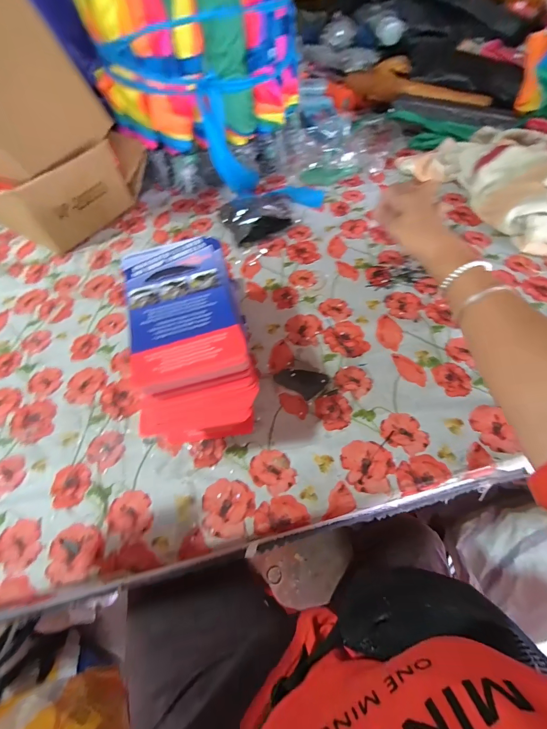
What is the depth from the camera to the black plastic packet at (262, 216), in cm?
49.8
